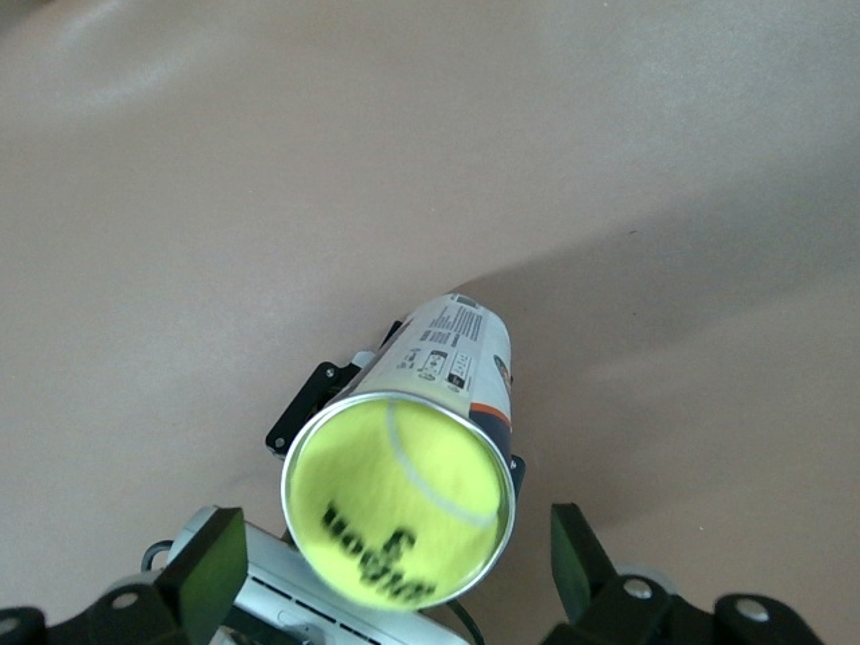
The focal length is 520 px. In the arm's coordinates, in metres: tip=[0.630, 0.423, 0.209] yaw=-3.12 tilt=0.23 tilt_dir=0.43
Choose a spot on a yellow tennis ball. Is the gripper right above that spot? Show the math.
Yellow tennis ball: at (393, 489)
Going straight down, the gripper lands at: (398, 513)
Offset right in the image: about 0.000 m
Offset up in the image: about 0.013 m
Image right, in the arm's axes = (cos(yaw), sin(yaw)) = (cos(-3.12), sin(-3.12)) = (-1.000, -0.022)
Image up, in the arm's axes = (-sin(yaw), cos(yaw)) = (0.022, -1.000)
Move = offset right * image right + offset up * image up = 0.000 * (-1.000, -0.022) + 0.013 * (0.022, -1.000) = (0.000, -0.013) m
Goal = tip + move = (0.630, 0.423) + (0.000, -0.013) = (0.630, 0.410) m
Distance to move = sqrt(0.000^2 + (-0.013)^2) = 0.013 m
Lined up (within 0.02 m)? 0.013 < 0.02, so yes
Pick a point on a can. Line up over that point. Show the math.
Can: at (444, 362)
Going straight down, the gripper lands at: (398, 513)
Offset right in the image: about 0.008 m
Offset up in the image: about 0.040 m
Image right, in the arm's axes = (cos(yaw), sin(yaw)) = (cos(-3.12), sin(-3.12)) = (-1.000, -0.022)
Image up, in the arm's axes = (-sin(yaw), cos(yaw)) = (0.022, -1.000)
Move = offset right * image right + offset up * image up = 0.008 * (-1.000, -0.022) + 0.040 * (0.022, -1.000) = (-0.007, -0.040) m
Goal = tip + move = (0.630, 0.423) + (-0.007, -0.040) = (0.623, 0.383) m
Distance to move = sqrt((-0.007)^2 + (-0.040)^2) = 0.041 m
Already lined up (within 0.02 m)? 0.041 >= 0.02, so no
